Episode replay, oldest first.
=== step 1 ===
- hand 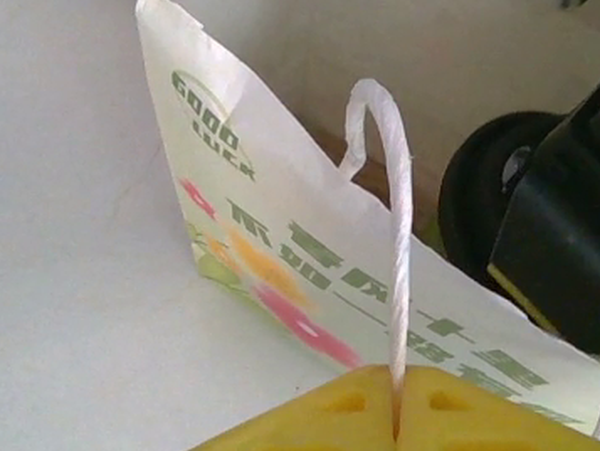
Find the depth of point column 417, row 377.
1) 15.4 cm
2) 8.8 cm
2) 8.8 cm

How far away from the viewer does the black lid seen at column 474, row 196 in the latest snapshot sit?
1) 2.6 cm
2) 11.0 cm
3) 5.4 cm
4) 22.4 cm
4) 22.4 cm

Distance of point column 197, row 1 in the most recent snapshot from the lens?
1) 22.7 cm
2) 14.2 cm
1) 22.7 cm

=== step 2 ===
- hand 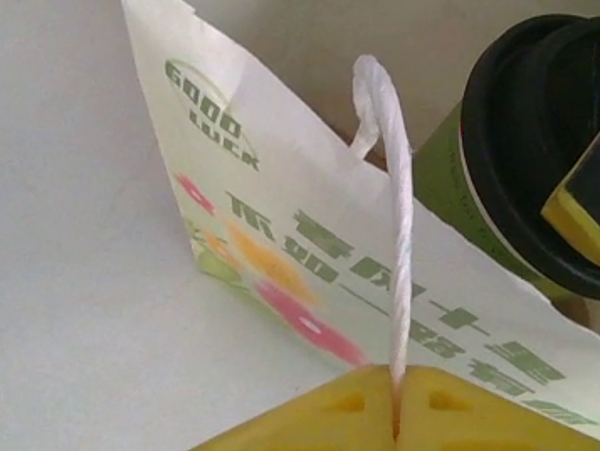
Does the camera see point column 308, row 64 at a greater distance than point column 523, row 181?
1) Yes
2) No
1) Yes

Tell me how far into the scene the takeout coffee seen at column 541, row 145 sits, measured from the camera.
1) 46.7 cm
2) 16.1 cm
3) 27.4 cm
2) 16.1 cm

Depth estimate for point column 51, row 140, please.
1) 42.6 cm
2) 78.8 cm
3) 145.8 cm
1) 42.6 cm

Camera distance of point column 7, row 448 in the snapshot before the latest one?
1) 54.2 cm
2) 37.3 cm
2) 37.3 cm

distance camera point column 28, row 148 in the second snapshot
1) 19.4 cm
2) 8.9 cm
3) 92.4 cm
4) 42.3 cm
4) 42.3 cm

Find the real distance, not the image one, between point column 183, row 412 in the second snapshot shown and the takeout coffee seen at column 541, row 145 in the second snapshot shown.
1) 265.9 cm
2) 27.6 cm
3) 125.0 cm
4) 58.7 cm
2) 27.6 cm

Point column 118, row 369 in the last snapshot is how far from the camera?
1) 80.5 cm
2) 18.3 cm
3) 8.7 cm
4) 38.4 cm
4) 38.4 cm

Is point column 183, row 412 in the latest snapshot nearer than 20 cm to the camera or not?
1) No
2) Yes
1) No

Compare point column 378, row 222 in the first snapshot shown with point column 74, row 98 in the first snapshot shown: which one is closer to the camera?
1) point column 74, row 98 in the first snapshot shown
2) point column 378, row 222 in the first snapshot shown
2) point column 378, row 222 in the first snapshot shown

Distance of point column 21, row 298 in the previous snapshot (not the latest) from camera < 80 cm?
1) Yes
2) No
1) Yes

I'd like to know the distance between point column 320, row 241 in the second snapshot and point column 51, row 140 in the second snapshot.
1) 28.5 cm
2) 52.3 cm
1) 28.5 cm

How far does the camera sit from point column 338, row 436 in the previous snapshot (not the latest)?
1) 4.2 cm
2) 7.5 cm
2) 7.5 cm

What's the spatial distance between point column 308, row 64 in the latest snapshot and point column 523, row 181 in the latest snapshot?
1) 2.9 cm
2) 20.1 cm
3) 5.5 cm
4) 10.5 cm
2) 20.1 cm

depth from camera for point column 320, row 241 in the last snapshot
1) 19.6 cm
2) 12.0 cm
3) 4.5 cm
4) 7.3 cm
1) 19.6 cm

